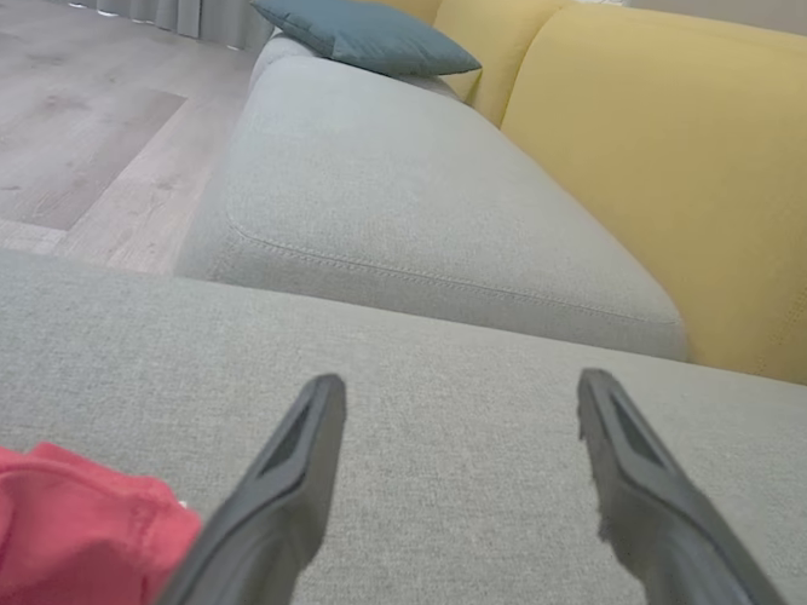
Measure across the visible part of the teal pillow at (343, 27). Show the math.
True size ≈ 64.9 cm
Endpoints: (252, 2), (479, 66)
Size in the image = √((479 - 252)² + (66 - 2)²) = 236 px
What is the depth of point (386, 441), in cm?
27.3
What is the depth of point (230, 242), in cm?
53.3
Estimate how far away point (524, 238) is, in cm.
66.6
